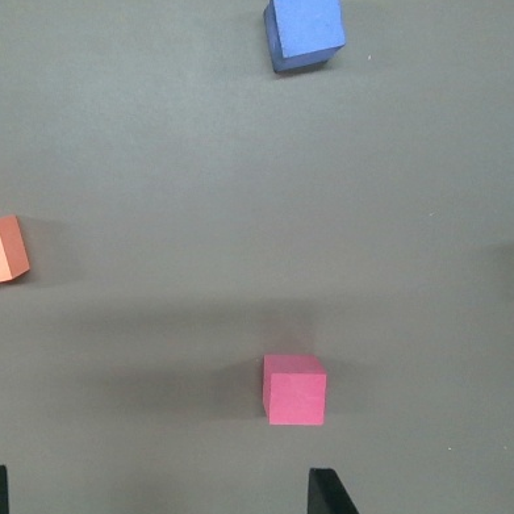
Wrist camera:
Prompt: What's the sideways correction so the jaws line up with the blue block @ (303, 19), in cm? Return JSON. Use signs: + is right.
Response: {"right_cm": 11.1}

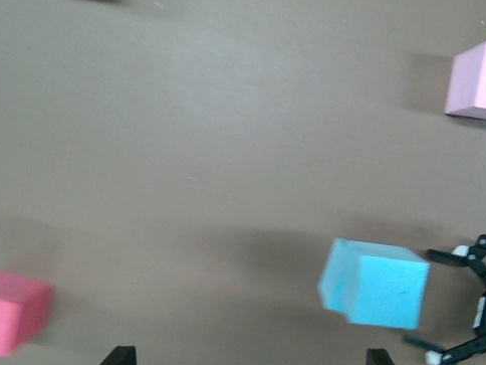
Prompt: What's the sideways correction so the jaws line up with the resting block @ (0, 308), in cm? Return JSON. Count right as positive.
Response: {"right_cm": -26.3}

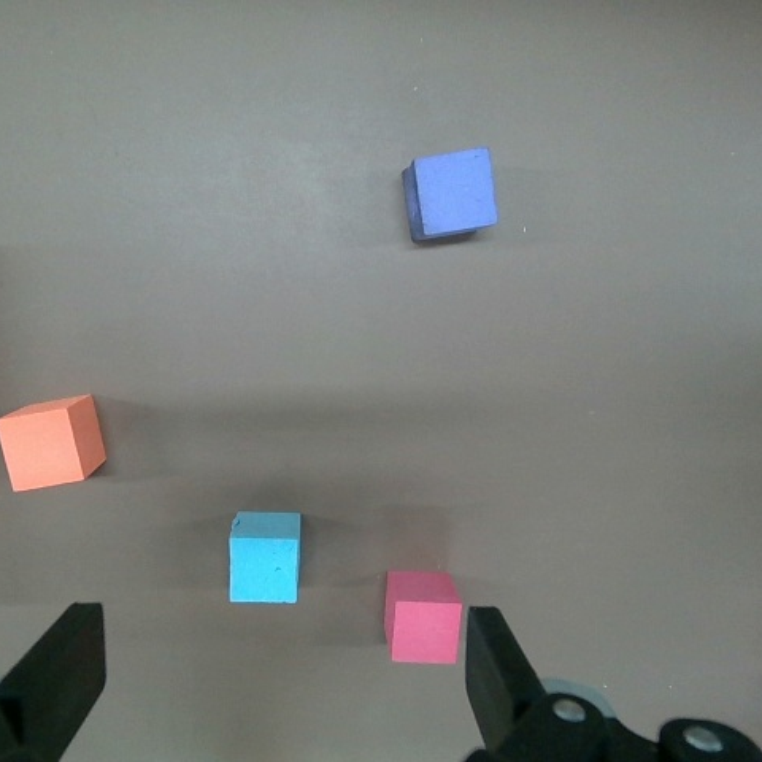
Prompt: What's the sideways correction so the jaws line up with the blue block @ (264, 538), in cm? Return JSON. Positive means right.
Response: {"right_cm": -4.3}

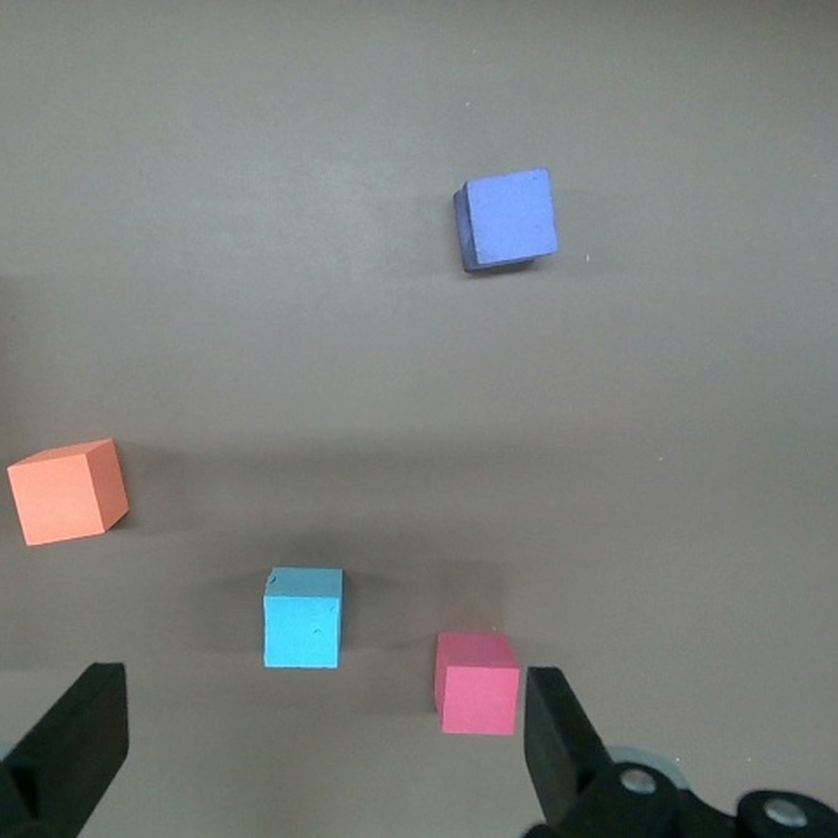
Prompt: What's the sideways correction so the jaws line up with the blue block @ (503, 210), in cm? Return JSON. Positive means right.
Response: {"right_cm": 10.2}

